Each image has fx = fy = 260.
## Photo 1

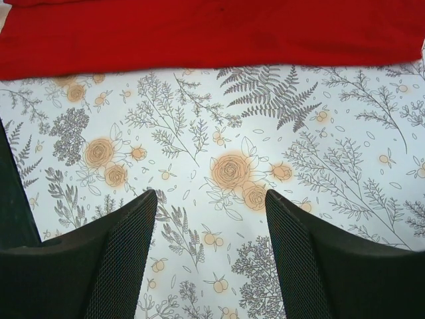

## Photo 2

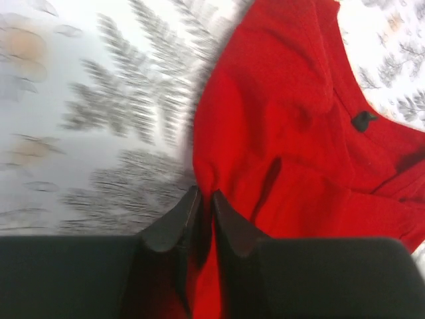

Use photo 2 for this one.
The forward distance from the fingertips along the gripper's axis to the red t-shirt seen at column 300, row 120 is 38 mm.
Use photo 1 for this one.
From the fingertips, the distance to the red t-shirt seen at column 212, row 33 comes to 284 mm.
